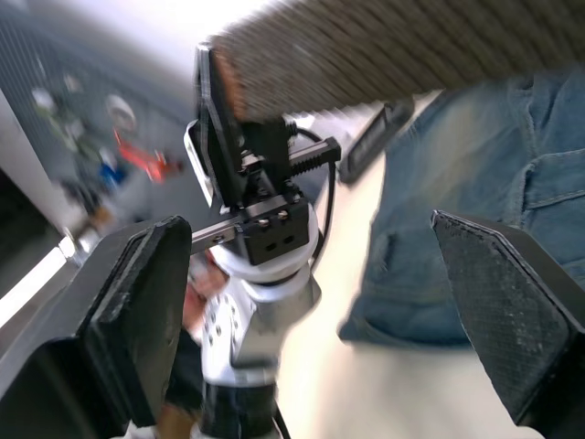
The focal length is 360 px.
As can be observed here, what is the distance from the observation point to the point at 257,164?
0.184 metres

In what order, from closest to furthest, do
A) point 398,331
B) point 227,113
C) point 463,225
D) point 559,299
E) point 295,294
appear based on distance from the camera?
point 559,299, point 463,225, point 227,113, point 295,294, point 398,331

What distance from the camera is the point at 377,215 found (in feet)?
1.628

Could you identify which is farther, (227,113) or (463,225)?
(227,113)

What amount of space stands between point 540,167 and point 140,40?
91.8cm

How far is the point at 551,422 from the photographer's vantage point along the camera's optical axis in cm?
6.3

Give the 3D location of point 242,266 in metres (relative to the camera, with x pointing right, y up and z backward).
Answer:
(-0.027, -0.028, -0.202)

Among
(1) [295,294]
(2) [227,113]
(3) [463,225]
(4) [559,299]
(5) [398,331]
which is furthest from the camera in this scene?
(5) [398,331]

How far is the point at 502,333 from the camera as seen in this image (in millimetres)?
74

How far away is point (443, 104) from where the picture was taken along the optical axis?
0.490 meters

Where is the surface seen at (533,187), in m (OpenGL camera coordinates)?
(0.172, 0.021, -0.249)

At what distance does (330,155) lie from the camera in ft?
0.701

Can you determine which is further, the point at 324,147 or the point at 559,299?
the point at 324,147

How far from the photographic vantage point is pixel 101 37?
2.907 feet

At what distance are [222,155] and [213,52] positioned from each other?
48mm

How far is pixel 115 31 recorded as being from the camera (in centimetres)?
87.3

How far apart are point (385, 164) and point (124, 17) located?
73.8 centimetres

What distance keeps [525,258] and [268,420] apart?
9.98 inches

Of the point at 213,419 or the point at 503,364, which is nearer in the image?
the point at 503,364

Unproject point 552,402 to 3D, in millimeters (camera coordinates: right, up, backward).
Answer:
(46, -33, -62)

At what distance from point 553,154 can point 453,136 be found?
7.16 inches

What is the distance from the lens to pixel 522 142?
0.300m

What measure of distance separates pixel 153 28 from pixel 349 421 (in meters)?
0.912
